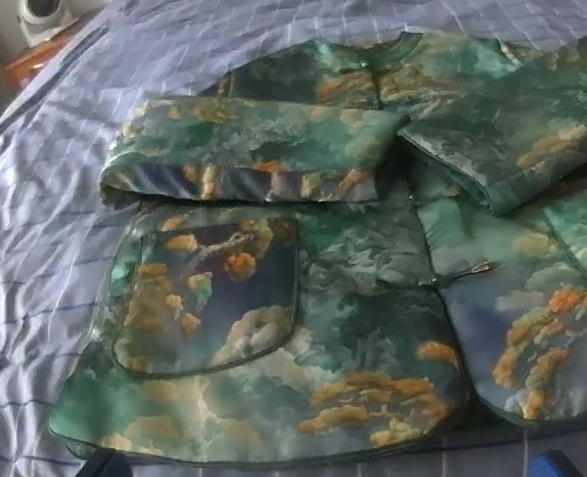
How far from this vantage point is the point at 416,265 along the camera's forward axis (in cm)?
33.8

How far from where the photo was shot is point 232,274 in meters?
0.345

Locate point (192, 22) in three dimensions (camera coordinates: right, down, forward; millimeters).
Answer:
(-236, -508, 1005)

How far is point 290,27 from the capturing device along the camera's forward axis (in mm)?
839

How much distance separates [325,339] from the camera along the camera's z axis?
28.5 centimetres

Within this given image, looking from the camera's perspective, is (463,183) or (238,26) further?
(238,26)

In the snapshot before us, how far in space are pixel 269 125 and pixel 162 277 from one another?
0.689 ft

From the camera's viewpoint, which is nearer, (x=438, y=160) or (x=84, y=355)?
(x=84, y=355)

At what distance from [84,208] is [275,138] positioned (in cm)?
25.1

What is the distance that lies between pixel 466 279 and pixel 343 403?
0.130 m

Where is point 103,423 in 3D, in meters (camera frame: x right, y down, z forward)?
(-0.125, 0.115, 0.272)

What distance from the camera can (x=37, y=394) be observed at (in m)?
0.353

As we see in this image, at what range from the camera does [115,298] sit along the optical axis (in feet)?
1.218

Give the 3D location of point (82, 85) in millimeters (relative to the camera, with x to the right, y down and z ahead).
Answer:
(-429, -326, 866)

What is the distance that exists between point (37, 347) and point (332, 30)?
26.58 inches

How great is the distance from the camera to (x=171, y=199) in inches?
17.97

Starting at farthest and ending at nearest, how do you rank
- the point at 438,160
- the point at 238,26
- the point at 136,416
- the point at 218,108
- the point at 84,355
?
1. the point at 238,26
2. the point at 218,108
3. the point at 438,160
4. the point at 84,355
5. the point at 136,416

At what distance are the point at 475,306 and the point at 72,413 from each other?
0.917 feet

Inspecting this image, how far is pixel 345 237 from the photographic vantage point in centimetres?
36.6

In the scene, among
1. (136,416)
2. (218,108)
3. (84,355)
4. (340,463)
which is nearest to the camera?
(340,463)

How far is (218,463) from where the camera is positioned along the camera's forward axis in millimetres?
237

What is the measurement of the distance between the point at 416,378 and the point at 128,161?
1.141ft

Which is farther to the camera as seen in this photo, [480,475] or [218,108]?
[218,108]
